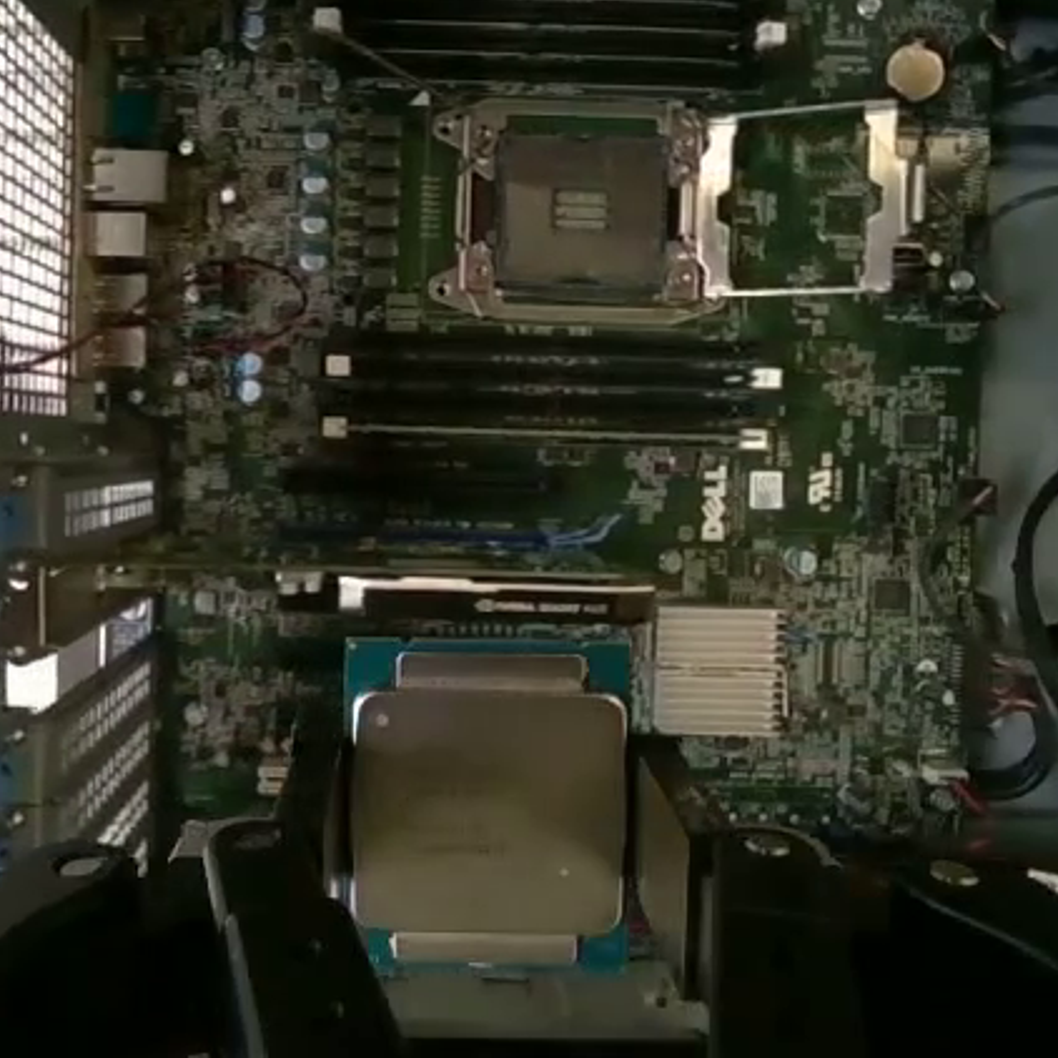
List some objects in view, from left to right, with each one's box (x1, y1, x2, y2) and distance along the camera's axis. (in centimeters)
1. black RAM slot: [326, 381, 760, 411]; 34.5 cm
2. black RAM slot: [326, 394, 765, 431]; 34.3 cm
3. black RAM slot: [326, 356, 757, 394]; 33.6 cm
4. black RAM slot: [328, 331, 762, 364]; 34.2 cm
5. black RAM slot: [348, 18, 745, 68]; 34.2 cm
6. black RAM slot: [379, 48, 755, 93]; 34.2 cm
7. metal CPU socket: [494, 133, 669, 303]; 34.3 cm
8. silver heatsink: [652, 604, 787, 737]; 34.4 cm

